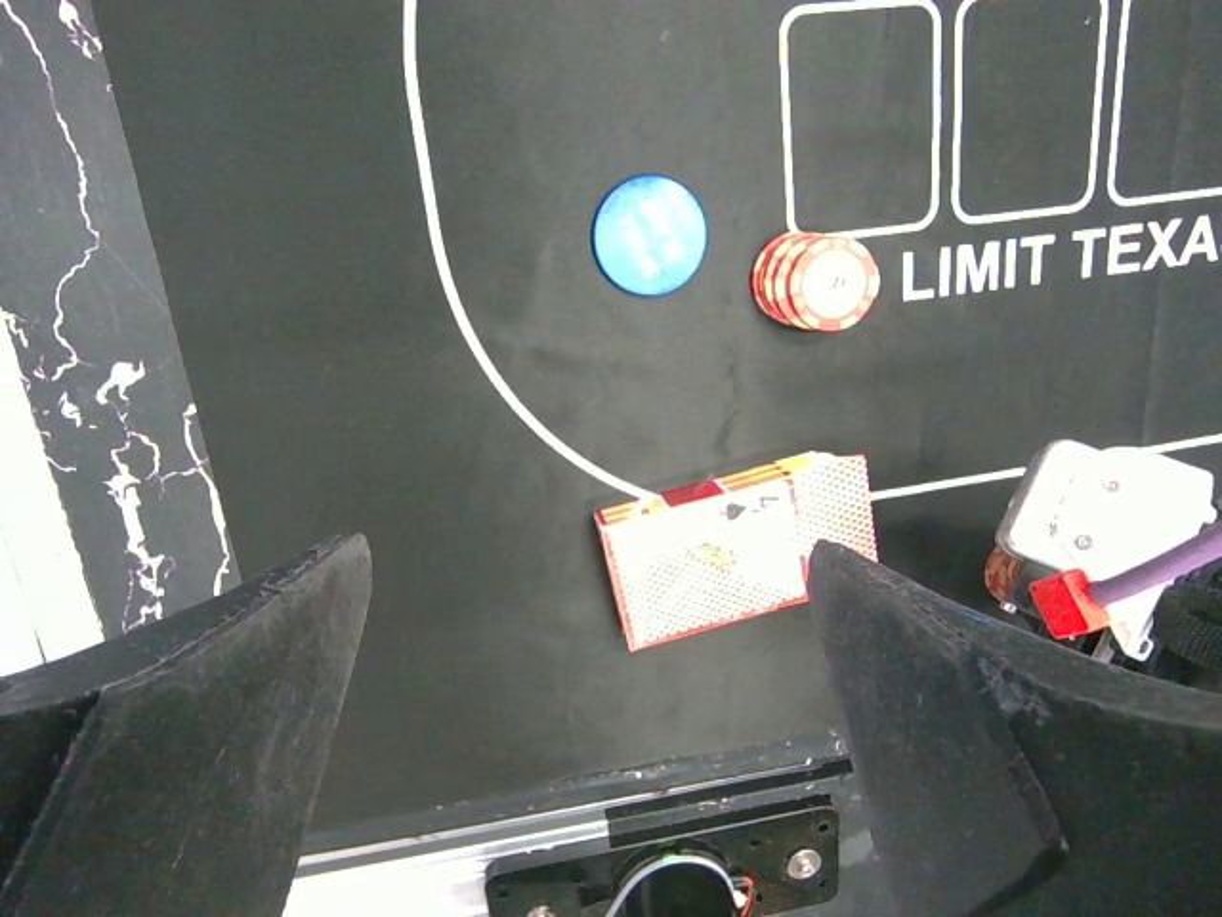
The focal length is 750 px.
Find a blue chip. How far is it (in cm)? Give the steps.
Location: (652, 230)
Opposite edges: (649, 176), (649, 295)
Span in the image = 295 - 176 = 119 px
True span ≈ 4.8 cm
Distance = focal length * true span / span in the image = 750 * 4.8 / 119 = 30.3 cm
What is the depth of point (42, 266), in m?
0.287
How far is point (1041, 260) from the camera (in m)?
0.350
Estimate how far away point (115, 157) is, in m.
0.281
